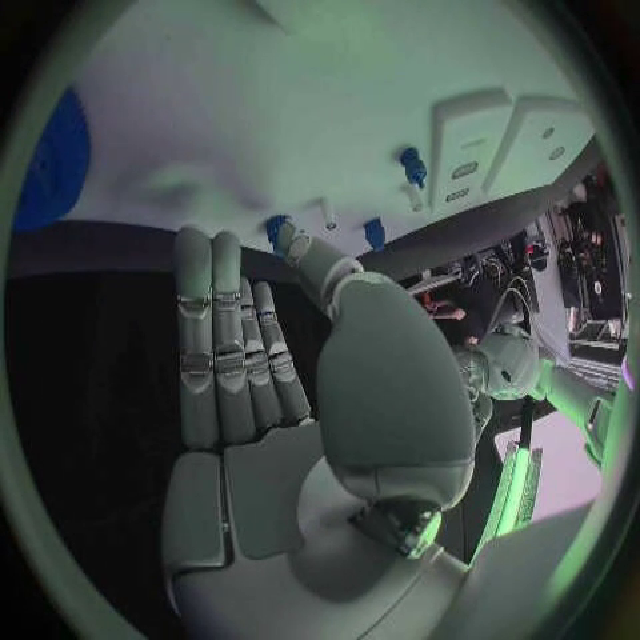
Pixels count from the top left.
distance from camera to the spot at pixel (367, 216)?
Around 6.3 in.

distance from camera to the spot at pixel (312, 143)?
Around 3.0 in.

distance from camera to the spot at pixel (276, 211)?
Around 4.8 in.

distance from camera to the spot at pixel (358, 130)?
Around 2.9 in.

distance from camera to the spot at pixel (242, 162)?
Around 3.0 in.

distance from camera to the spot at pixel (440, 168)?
Around 3.7 in.

